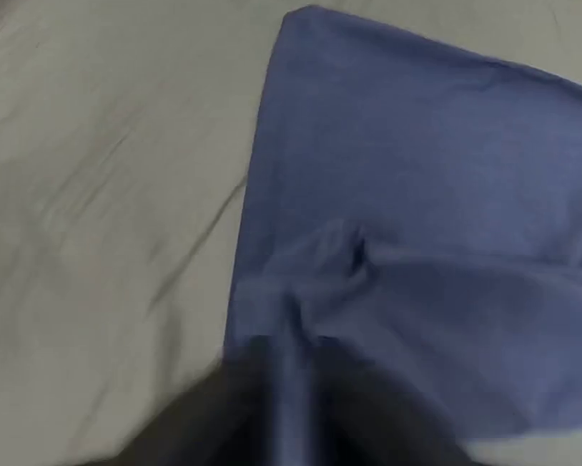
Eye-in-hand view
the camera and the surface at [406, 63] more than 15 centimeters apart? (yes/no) Yes
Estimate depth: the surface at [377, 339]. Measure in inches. Its depth is about 8.1 inches.
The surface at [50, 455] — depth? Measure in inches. The depth is 6.0 inches.
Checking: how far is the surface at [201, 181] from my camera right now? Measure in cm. Depth: 23.8 centimeters.
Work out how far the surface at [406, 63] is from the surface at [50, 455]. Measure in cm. Roughly 37.3 centimeters in a straight line.
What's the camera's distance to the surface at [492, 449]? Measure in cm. Roughly 18.6 centimeters.
